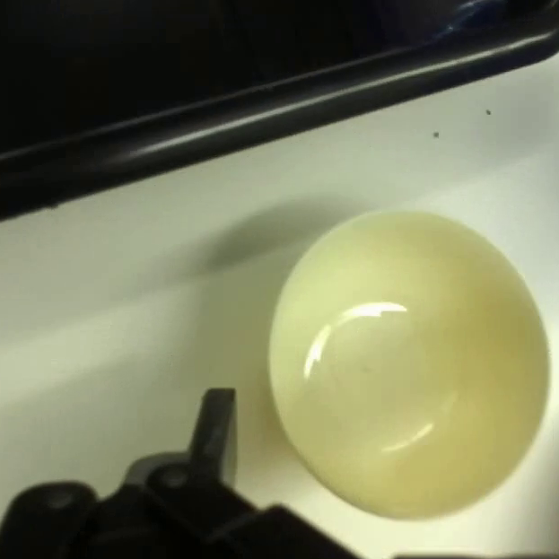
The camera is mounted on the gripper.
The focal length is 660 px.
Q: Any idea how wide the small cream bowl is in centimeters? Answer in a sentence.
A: The width of the small cream bowl is 8.0 centimeters.
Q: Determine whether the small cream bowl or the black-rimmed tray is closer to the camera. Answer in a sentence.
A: Depth-wise, of the small cream bowl and the black-rimmed tray, the nearer is the black-rimmed tray.
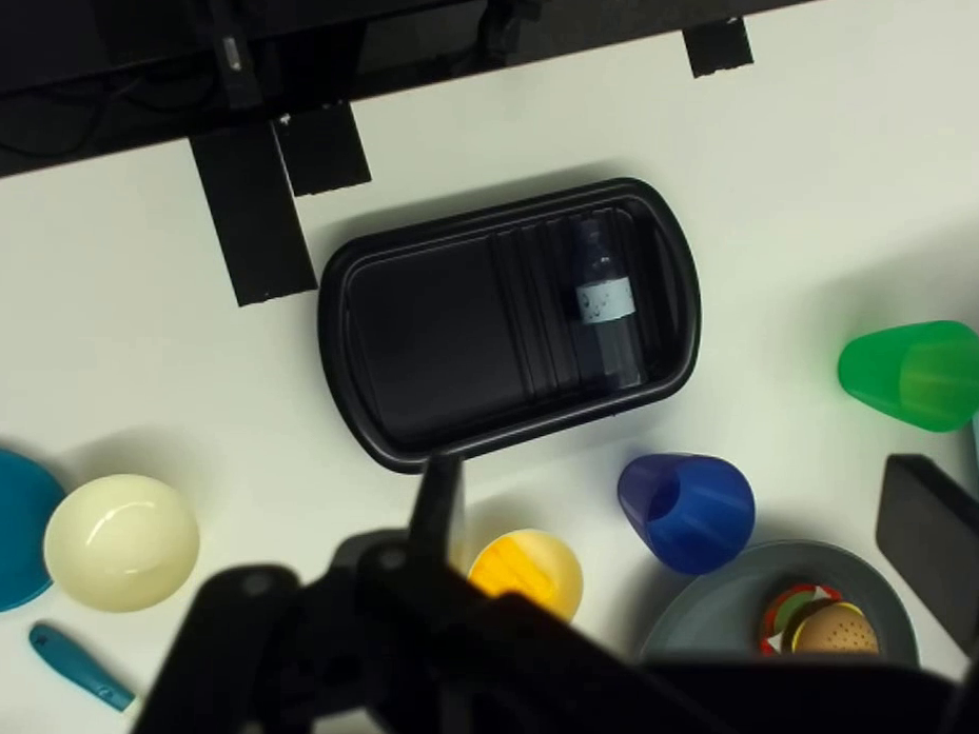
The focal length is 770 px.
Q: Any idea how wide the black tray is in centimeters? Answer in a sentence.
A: The width of the black tray is 15.3 centimeters.
